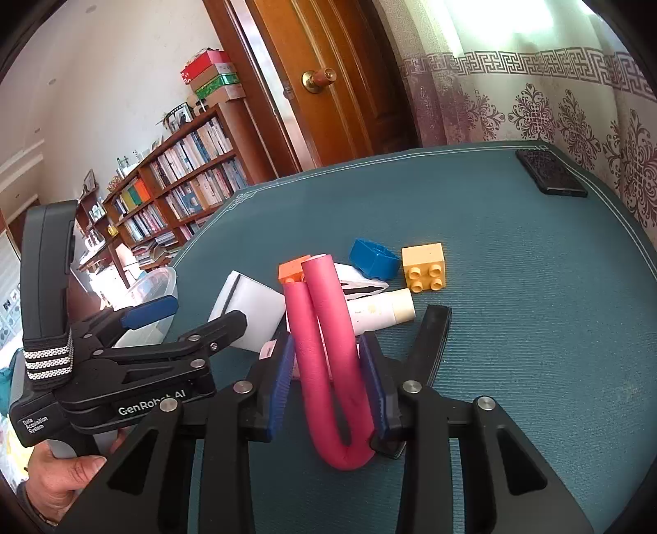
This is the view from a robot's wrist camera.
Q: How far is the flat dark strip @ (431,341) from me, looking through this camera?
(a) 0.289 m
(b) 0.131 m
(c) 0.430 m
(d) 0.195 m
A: b
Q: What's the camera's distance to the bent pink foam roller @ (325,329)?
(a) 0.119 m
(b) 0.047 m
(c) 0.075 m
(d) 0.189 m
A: a
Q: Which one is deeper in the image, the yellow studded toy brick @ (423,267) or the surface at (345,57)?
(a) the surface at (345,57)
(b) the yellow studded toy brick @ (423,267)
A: a
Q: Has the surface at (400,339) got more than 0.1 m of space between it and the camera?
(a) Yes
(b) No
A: a
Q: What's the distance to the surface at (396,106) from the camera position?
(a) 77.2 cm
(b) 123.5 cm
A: a
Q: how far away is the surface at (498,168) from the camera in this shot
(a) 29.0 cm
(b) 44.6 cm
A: a
